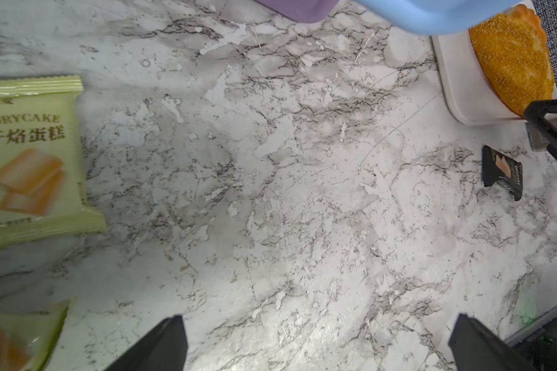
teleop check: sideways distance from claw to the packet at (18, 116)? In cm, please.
left by 15.3 cm

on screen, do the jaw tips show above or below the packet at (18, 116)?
below

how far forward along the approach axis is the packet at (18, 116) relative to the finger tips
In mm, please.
approximately 81 mm

